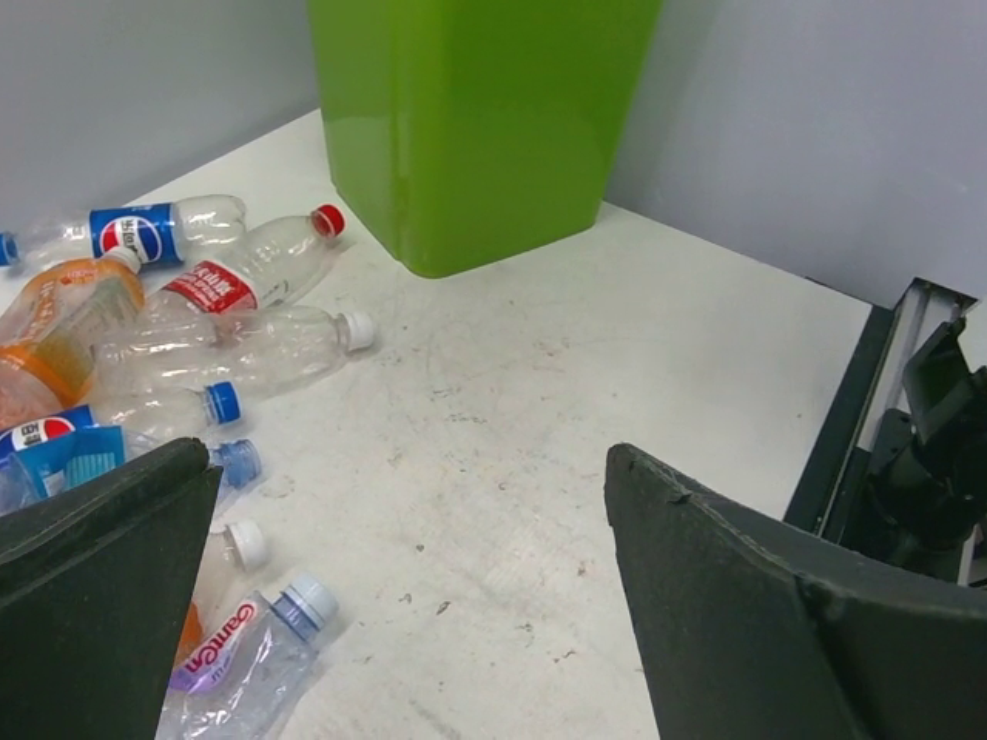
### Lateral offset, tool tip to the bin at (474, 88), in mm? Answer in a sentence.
My estimate is 36 millimetres right.

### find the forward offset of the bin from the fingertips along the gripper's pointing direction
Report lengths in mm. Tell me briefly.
Roughly 421 millimetres.

